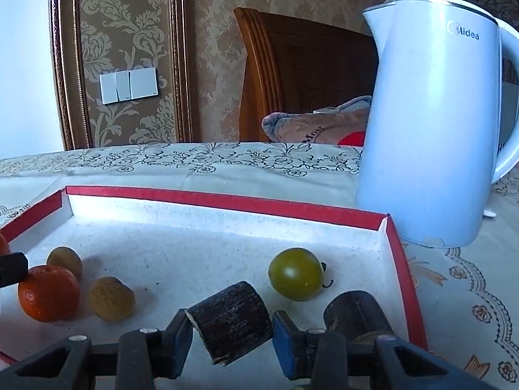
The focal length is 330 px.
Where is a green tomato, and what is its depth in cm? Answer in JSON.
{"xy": [296, 274], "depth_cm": 19.6}
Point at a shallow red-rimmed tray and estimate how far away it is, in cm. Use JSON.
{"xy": [228, 206], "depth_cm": 27.6}
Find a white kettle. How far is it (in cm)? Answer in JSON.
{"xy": [437, 136], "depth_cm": 23.4}
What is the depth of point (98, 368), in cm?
8.5
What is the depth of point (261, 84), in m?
1.039
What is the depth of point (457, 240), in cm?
26.2
